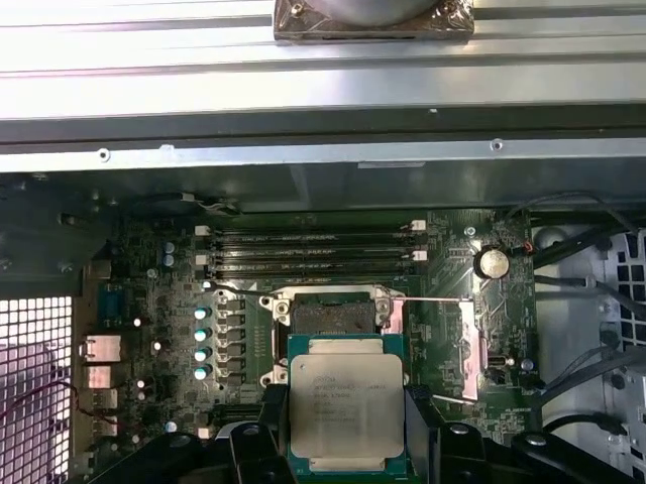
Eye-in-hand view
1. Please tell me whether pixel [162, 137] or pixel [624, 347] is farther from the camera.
Pixel [624, 347]
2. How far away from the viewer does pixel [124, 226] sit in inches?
11.5 inches
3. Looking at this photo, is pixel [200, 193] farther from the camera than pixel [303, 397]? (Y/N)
Y
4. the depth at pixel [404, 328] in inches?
11.1 inches
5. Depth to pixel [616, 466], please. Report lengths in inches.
11.2 inches
